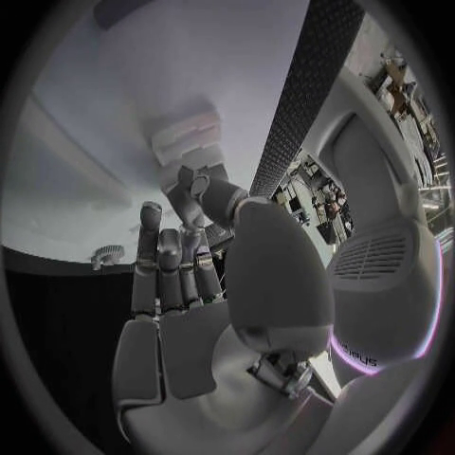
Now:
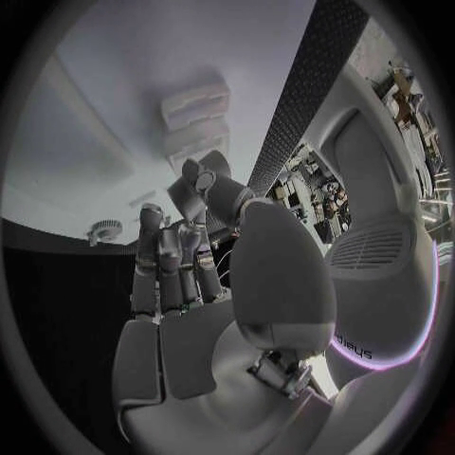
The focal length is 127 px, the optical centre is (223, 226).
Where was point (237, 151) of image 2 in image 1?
[233, 172]
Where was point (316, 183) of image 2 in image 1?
[316, 185]
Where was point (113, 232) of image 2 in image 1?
[115, 256]
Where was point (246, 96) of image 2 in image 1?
[239, 119]
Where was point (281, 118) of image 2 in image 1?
[276, 134]
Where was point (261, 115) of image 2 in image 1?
[255, 135]
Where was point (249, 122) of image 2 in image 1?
[244, 144]
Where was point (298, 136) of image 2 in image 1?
[295, 148]
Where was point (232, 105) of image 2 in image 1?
[225, 131]
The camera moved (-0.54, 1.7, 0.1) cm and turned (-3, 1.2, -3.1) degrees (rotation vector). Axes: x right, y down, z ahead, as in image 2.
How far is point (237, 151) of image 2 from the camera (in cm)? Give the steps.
Match in image 1: (233, 172)
Lens distortion: too large to triangulate
Depth ≈ 17.2 cm
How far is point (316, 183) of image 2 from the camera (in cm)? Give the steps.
Match in image 1: (316, 185)
Lens distortion: too large to triangulate
Depth ≈ 191.7 cm
